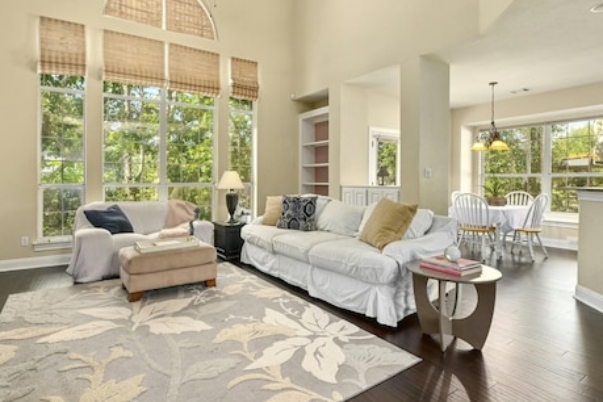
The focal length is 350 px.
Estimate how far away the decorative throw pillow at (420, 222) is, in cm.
333.4
